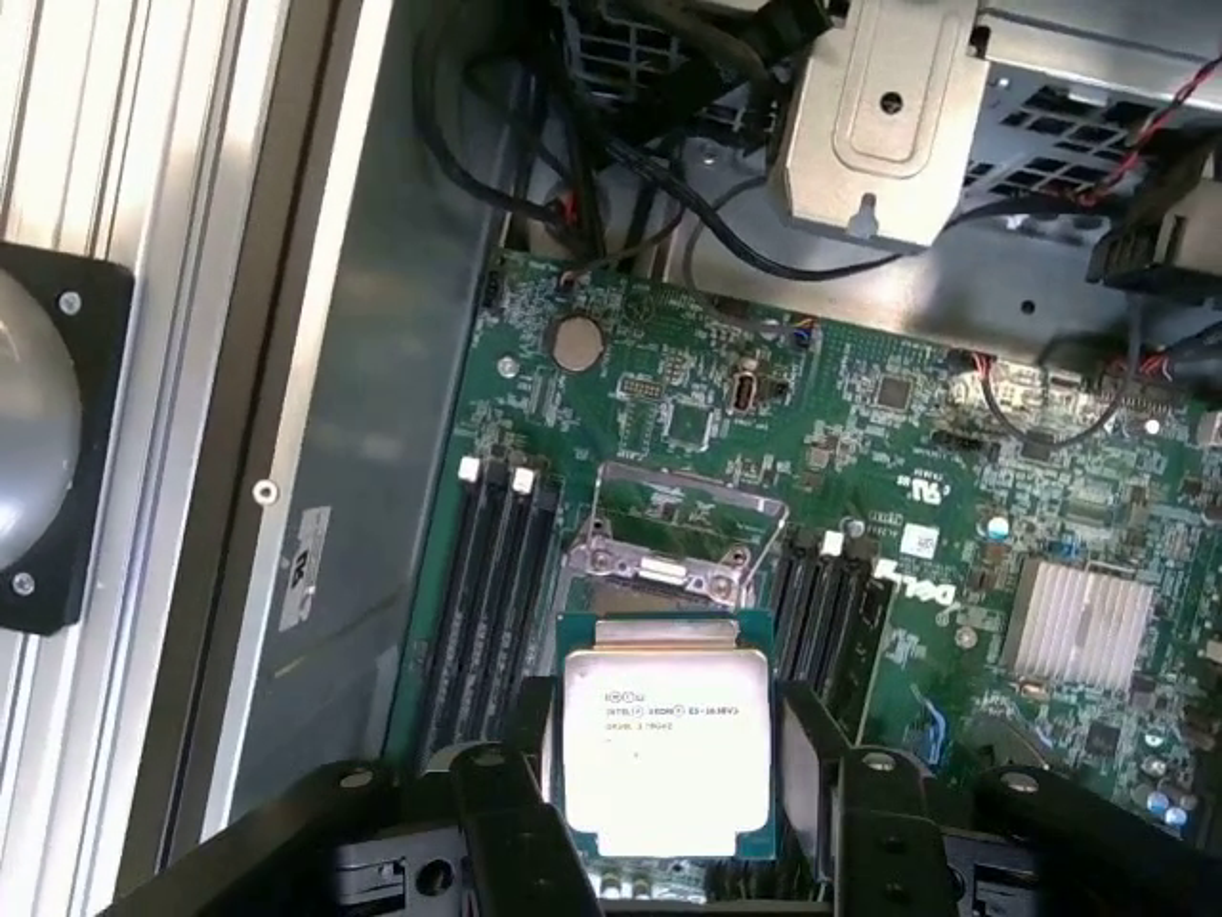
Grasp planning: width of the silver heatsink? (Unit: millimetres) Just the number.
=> 47
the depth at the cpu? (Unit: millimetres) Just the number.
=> 139
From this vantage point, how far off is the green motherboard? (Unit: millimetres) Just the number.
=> 288
